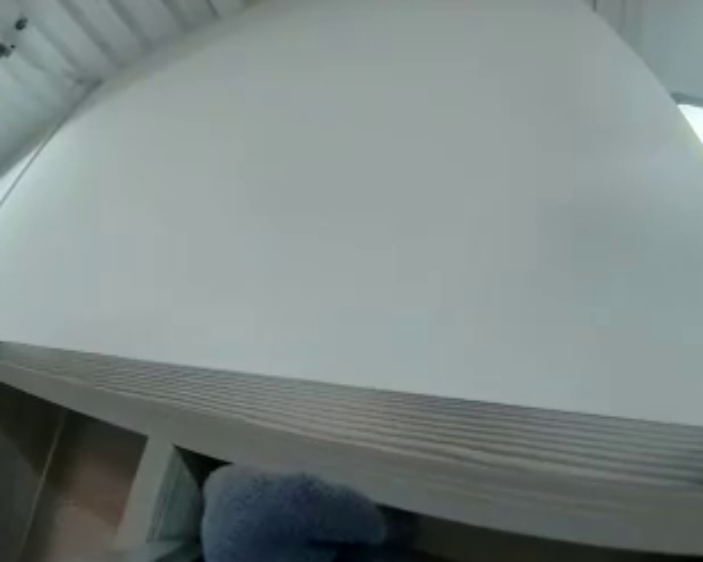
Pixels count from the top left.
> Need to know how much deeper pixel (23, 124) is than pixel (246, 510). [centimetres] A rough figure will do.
About 162 centimeters
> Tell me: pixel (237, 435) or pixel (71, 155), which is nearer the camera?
Pixel (237, 435)
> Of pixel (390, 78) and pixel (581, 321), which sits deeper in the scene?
Pixel (390, 78)
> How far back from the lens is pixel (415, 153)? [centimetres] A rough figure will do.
About 35 centimeters
